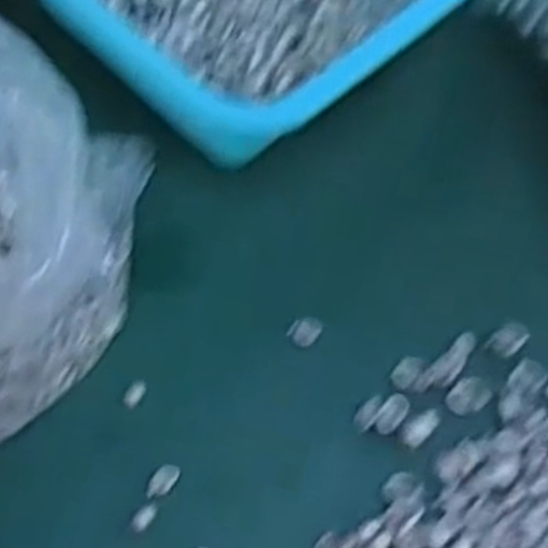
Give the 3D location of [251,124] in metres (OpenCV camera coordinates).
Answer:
(-0.011, -0.068, 0.451)

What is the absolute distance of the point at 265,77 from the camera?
18.51 inches

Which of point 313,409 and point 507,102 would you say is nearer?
point 313,409

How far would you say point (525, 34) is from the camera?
500 millimetres

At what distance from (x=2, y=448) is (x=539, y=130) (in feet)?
0.95

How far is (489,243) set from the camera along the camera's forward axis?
0.46 m

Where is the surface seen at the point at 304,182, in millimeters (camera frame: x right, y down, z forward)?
(13, -42, 464)

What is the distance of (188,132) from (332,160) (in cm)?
7.0

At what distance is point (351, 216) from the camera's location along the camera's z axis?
0.46 metres

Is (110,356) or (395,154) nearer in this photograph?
(110,356)

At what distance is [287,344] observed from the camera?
42.0 centimetres

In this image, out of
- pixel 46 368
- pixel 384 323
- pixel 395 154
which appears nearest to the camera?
pixel 46 368

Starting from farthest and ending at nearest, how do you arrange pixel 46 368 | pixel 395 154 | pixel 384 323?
pixel 395 154
pixel 384 323
pixel 46 368

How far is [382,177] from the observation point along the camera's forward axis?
470mm

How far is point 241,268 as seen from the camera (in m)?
0.43

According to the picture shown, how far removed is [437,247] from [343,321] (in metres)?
0.06

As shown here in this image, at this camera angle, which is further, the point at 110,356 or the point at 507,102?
the point at 507,102

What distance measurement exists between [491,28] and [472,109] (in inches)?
1.85

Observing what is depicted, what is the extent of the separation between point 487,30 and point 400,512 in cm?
25.0

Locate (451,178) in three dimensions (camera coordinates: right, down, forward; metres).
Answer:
(0.081, -0.044, 0.474)

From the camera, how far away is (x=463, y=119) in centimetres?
48.6

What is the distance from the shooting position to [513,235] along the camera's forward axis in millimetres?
464

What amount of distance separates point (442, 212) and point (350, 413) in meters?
0.11
